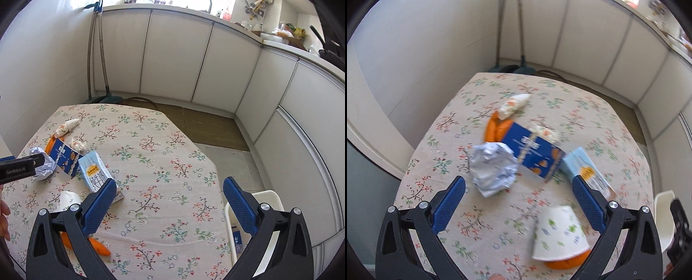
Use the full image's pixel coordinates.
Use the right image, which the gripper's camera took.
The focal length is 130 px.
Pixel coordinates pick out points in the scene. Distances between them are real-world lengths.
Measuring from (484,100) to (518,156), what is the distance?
0.17m

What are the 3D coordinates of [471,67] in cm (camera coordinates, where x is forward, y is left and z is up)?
(55.8, 23.6, 36.1)

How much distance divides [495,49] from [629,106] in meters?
1.16

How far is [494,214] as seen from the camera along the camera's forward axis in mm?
180

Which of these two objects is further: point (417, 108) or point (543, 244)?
point (417, 108)

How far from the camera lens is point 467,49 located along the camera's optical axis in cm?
46.0

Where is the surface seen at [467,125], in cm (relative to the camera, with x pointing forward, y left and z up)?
(26.1, 10.9, 3.1)

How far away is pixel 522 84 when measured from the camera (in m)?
0.33

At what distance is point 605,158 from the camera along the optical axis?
0.829ft

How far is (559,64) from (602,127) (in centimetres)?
67.7

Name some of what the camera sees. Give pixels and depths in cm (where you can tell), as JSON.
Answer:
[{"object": "orange peel", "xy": [564, 263]}, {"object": "tipped paper cup", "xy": [559, 234], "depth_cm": 14.0}, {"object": "light blue carton", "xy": [585, 170], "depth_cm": 20.1}, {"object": "crumpled foil ball", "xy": [492, 168], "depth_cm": 16.7}, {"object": "dark blue box", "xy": [532, 150], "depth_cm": 21.4}, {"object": "orange wrapper", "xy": [494, 128], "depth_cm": 24.3}]

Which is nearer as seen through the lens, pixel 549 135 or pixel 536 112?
pixel 549 135

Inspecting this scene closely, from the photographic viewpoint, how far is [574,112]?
30.4 centimetres

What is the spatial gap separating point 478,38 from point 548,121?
0.58 m

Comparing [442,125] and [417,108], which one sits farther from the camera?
[417,108]

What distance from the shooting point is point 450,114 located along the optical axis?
10.78 inches

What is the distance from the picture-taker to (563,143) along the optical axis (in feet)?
0.85

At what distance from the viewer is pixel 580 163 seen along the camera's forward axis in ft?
0.68
